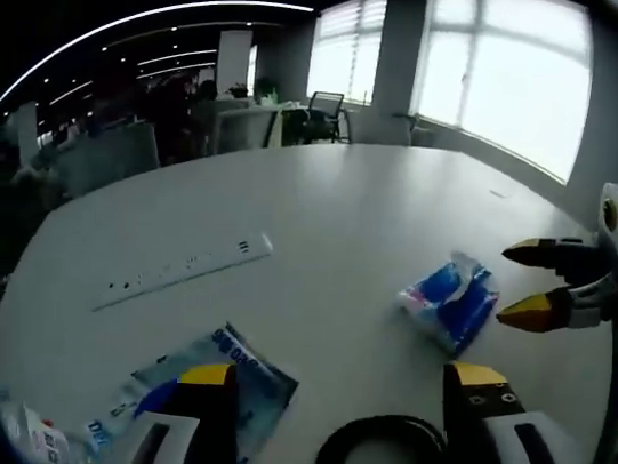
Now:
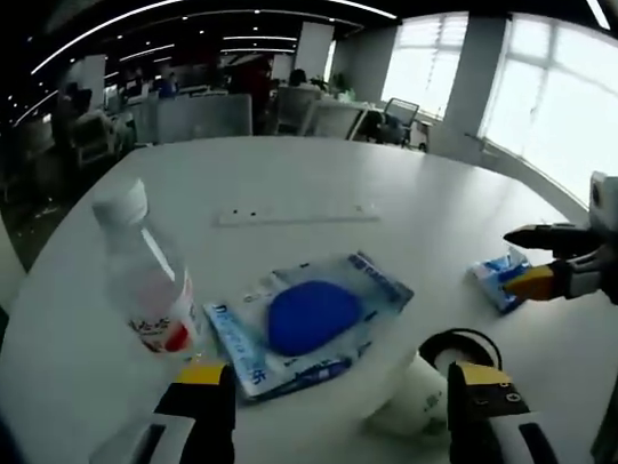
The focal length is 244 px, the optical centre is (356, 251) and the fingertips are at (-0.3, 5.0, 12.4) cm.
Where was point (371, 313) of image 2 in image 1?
[247, 415]
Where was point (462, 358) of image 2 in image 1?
[384, 450]
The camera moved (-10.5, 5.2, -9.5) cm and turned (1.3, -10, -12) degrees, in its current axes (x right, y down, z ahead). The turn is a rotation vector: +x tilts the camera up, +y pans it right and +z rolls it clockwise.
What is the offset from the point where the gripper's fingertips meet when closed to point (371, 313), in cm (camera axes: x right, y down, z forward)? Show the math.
Same point in image 1: (247, 415)
Lens distortion: too large to triangulate
Estimated depth ≈ 26.1 cm
Right of the camera ≈ 1.7 cm
Down from the camera ≈ 6.8 cm
Offset = (right, down, depth) − fingertips = (1.7, 6.8, 26.1) − (-0.3, 5.0, 12.4) = (2.0, 1.8, 13.7) cm
Would closing now pinch that exact spot? no
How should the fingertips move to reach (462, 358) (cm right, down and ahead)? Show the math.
Same point in image 1: (384, 450)
Lens distortion: too large to triangulate
Estimated depth ≈ 23.8 cm
Right of the camera ≈ 12.0 cm
Down from the camera ≈ 12.1 cm
Offset = (right, down, depth) − fingertips = (12.0, 12.1, 23.8) − (-0.3, 5.0, 12.4) = (12.3, 7.1, 11.4) cm
Would closing now pinch that exact spot? no
